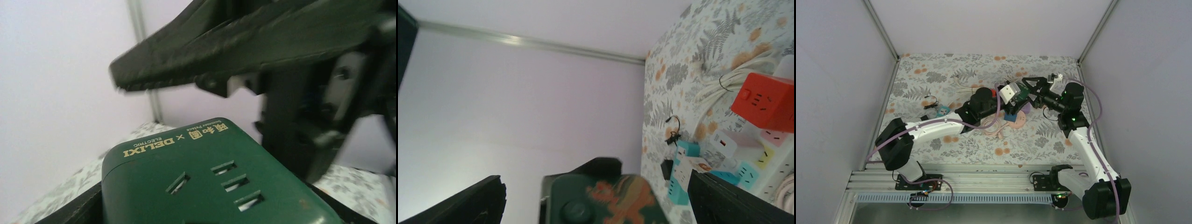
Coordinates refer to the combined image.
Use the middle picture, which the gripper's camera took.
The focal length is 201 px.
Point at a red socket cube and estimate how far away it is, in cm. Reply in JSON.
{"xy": [767, 105], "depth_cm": 24.3}
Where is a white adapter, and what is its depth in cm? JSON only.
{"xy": [724, 142], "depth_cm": 31.1}
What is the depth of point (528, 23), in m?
0.746
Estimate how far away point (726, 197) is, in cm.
7.3
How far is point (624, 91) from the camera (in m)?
0.909
